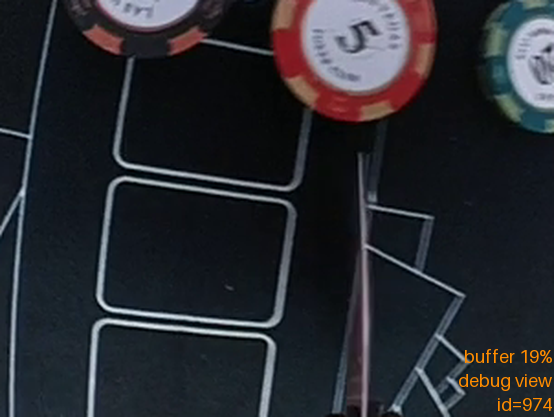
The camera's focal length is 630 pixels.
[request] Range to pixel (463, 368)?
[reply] 17.7 cm
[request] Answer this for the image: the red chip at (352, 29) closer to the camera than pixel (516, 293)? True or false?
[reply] True
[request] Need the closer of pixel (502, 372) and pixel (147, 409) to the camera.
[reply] Pixel (147, 409)
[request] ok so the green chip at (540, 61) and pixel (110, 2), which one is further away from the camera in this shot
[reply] The green chip at (540, 61)
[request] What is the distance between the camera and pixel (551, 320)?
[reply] 18.3 cm
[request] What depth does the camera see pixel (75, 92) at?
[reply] 14.1 cm
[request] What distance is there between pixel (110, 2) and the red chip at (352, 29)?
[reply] 5.6 cm
